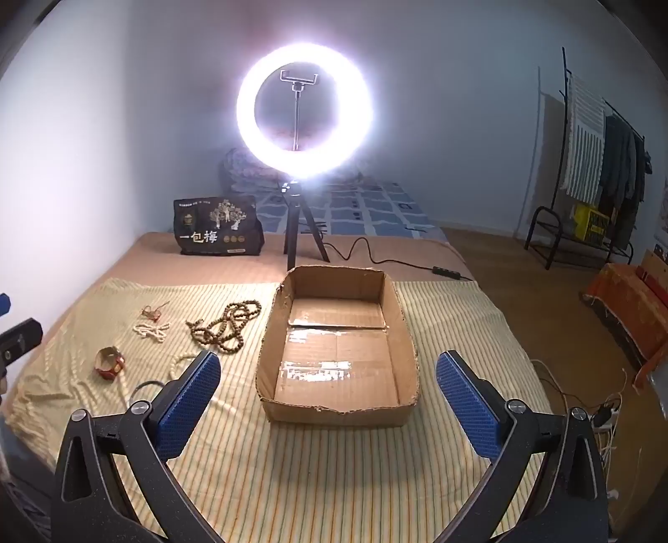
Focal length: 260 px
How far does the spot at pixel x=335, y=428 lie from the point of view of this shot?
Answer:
roughly 25.5 cm
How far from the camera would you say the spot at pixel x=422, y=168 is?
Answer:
roughly 158.8 cm
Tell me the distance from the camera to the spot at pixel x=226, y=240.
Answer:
roughly 58.6 cm
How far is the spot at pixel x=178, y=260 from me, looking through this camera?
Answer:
roughly 57.8 cm
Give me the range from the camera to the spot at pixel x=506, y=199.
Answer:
roughly 159.7 cm
